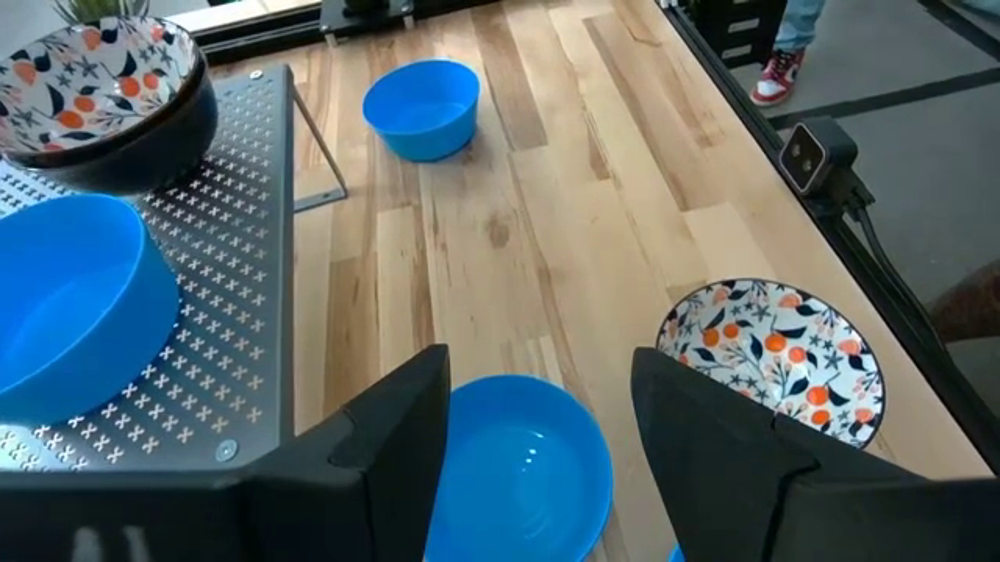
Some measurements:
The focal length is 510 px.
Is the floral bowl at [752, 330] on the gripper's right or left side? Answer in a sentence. To line up with the floral bowl at [752, 330], the gripper must shift right.
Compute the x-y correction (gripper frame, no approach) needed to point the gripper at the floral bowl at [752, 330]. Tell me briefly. Go 16.5 centimeters to the right and 9.6 centimeters down.
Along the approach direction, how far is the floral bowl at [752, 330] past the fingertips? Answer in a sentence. The axial distance from the jaws to the floral bowl at [752, 330] is 22.7 centimeters.
